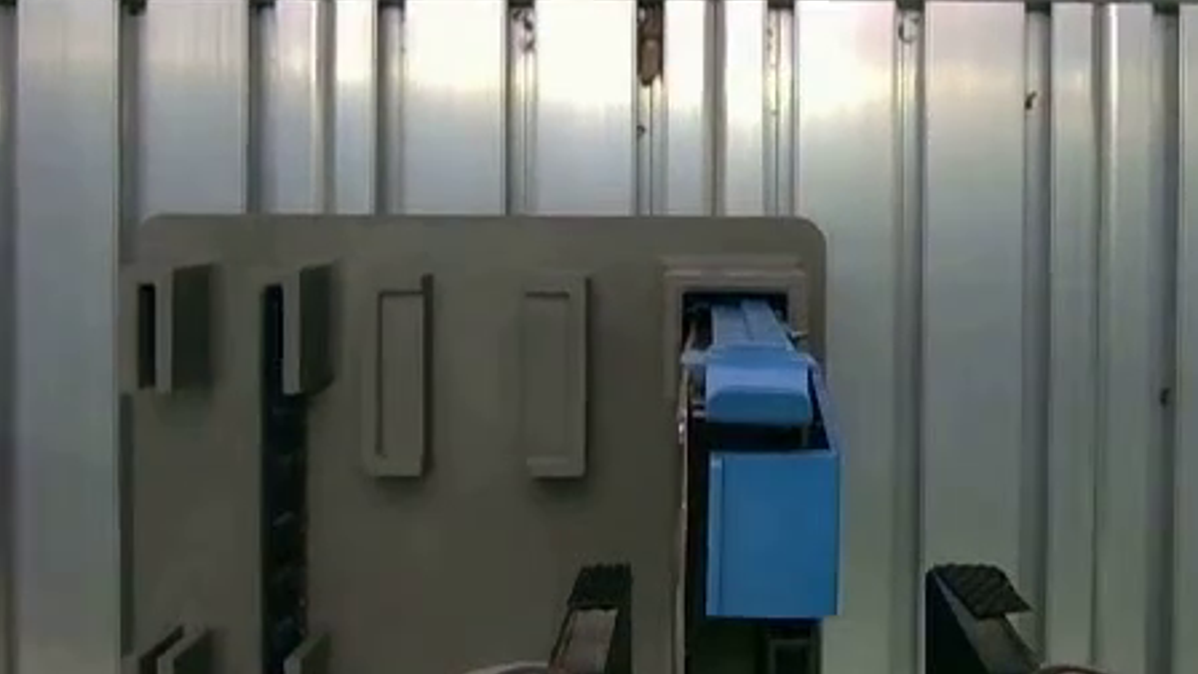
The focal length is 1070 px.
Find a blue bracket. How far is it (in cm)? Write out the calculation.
Location: (771, 533)
Edges: (710, 465), (838, 455)
Apparent size = √((838 − 710)² + (465 − 455)²) = 128 px
Physical size ≈ 2.0 cm
Depth = focal length × physical size ÷ apparent size = 1070 × 2.0 ÷ 128 = 16.7 cm
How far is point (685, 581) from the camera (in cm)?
17.1
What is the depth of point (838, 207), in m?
0.329
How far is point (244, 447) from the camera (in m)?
0.318
